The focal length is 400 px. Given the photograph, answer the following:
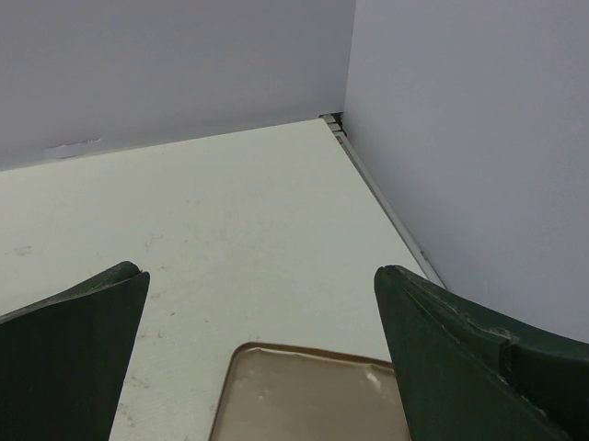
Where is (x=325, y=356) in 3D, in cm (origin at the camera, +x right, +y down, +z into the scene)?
(3.2, 14.4, 42.7)

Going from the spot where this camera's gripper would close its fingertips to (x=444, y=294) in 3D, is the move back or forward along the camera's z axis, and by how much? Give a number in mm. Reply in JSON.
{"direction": "back", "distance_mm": 37}

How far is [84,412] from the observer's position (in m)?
0.098

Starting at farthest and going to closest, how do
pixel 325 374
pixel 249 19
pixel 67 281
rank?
pixel 249 19, pixel 67 281, pixel 325 374

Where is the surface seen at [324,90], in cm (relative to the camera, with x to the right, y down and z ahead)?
(5.5, -24.6, 76.0)

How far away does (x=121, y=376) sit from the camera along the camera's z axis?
0.406 ft

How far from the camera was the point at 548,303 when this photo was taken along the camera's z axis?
0.411m

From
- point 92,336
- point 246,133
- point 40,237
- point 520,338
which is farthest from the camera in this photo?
point 246,133

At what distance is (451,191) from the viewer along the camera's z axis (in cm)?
52.2

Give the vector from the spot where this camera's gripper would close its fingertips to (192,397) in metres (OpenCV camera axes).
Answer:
(-0.089, 0.159, 0.244)

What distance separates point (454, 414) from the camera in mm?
93

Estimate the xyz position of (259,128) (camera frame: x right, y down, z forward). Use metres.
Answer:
(-0.070, -0.180, 0.777)

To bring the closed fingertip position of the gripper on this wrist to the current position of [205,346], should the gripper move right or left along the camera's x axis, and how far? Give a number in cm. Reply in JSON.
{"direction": "left", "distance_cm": 8.4}

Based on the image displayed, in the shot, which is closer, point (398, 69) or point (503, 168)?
point (503, 168)

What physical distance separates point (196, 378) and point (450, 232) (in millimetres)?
364

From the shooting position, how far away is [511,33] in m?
0.392

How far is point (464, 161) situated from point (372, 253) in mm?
157

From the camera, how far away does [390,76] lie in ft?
1.997

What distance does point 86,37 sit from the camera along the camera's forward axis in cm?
57.8

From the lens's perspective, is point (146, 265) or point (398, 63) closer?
point (146, 265)

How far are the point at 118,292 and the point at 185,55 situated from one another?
2.002 feet

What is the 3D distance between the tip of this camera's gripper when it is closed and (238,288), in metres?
0.349

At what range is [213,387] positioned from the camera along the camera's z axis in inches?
15.75

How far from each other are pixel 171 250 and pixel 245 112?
1.100 feet

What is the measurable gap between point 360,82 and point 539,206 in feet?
1.310

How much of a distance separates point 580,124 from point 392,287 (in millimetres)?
312
